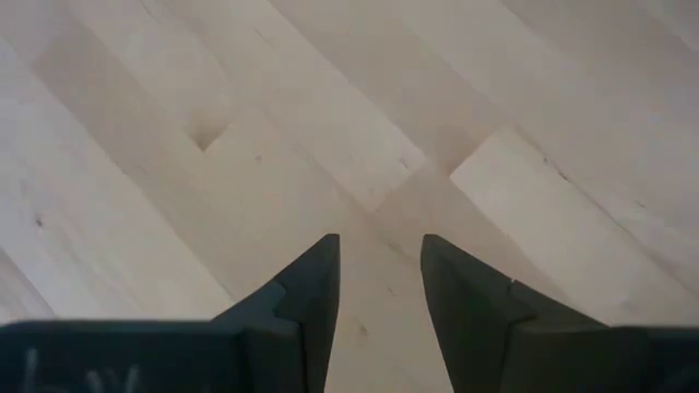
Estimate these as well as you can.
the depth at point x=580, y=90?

19.5cm.

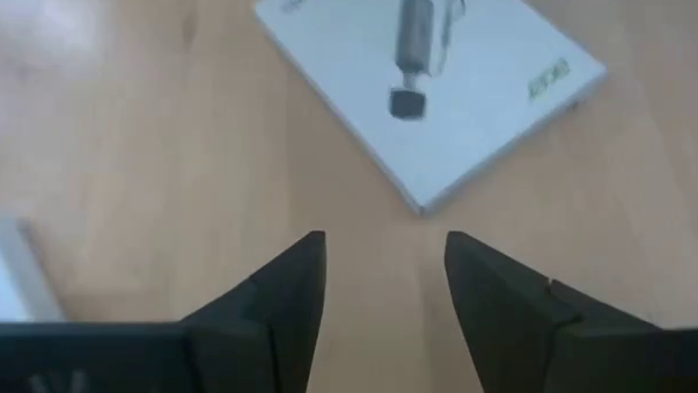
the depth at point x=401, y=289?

13.3cm.

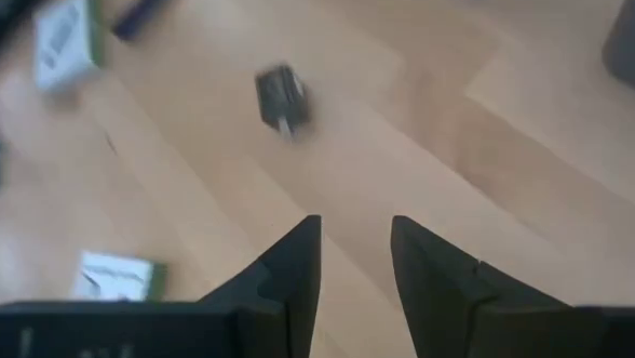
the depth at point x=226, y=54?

34.1cm.

